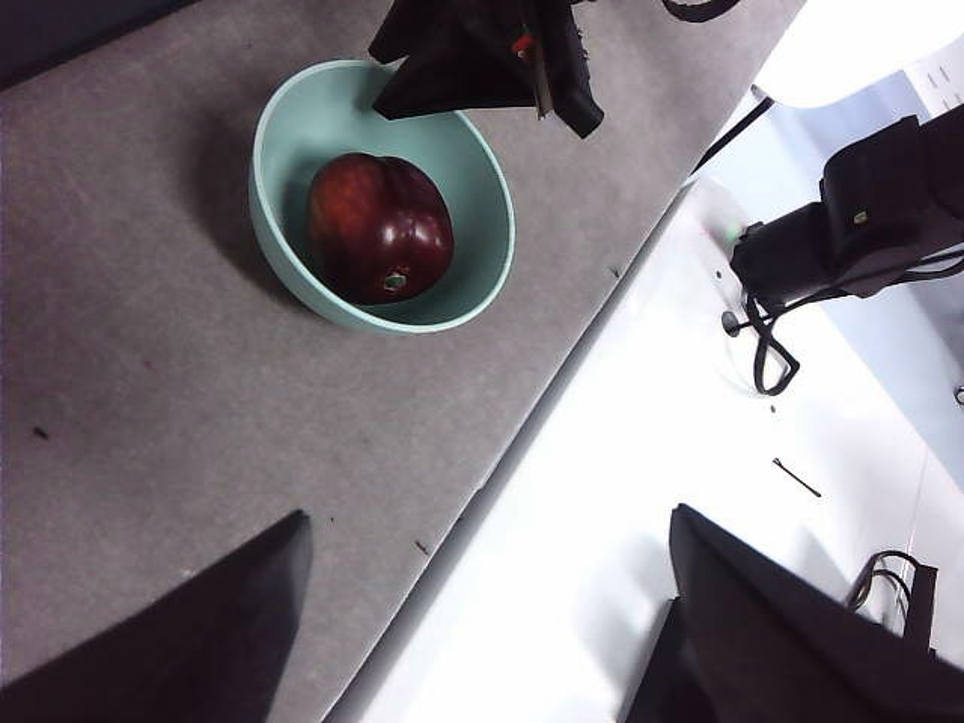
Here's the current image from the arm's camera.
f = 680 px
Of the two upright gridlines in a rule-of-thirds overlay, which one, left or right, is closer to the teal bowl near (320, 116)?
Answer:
Left.
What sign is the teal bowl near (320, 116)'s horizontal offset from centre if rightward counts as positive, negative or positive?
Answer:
Negative.
